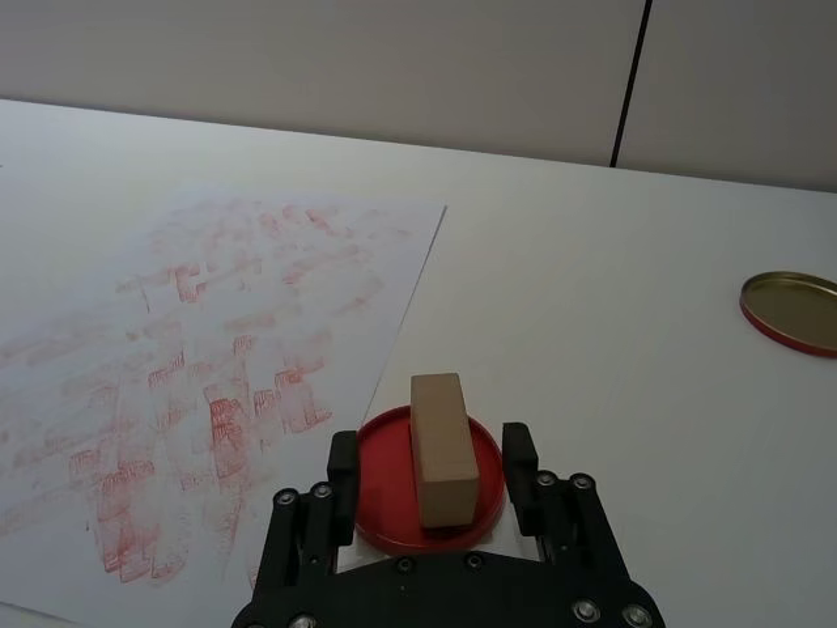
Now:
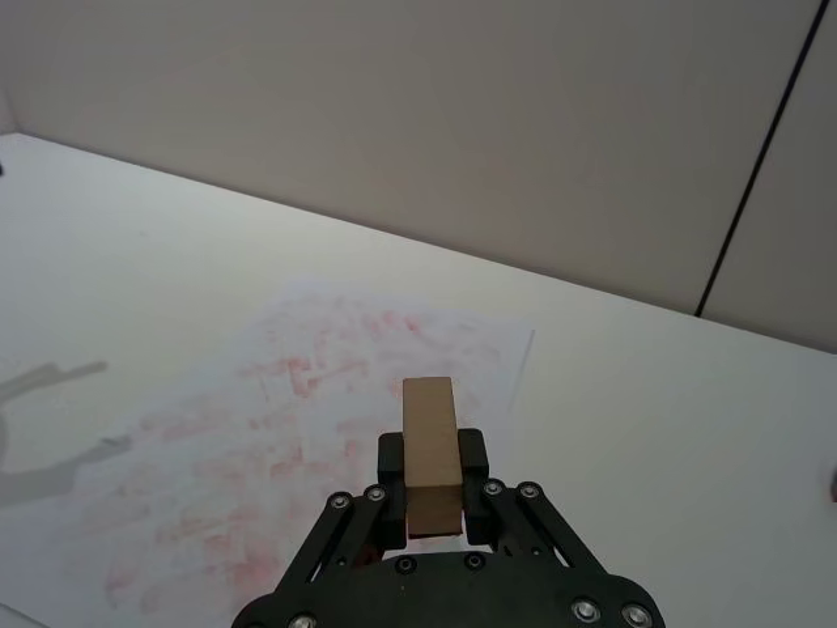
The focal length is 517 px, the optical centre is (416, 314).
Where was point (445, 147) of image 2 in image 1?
[325, 18]
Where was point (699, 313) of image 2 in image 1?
[613, 163]
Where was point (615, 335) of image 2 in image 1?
[528, 198]
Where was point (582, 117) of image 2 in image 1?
out of view
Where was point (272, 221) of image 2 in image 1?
[156, 136]
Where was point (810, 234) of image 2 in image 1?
[716, 58]
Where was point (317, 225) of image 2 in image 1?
[206, 133]
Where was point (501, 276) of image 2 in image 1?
[408, 157]
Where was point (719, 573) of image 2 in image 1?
[631, 403]
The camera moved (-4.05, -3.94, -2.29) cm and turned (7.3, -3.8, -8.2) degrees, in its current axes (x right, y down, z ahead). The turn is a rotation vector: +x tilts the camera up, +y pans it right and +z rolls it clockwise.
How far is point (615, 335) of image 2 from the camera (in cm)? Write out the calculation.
In image 1: (528, 198)
Lens distortion: small
With the camera's turn undone = (528, 198) rotated by (-7.3, 3.8, 8.2) degrees = (573, 283)
Disparity in y = 283 - 335 = -52 px
Pixels from centre = 283 - 314 = -31 px
Depth = (focal length * move down - pixels from centre * move ahead) / disparity = (517 * (-3.94) - (-31) * (-2.29)) / (-52) = (-2036.98 - 70.99) / (-52) = -2107.97 / (-52) = 40.5 cm
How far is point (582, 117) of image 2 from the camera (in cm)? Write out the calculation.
In image 1: out of view, so can't triangulate
Depth ≈ 40.5 cm
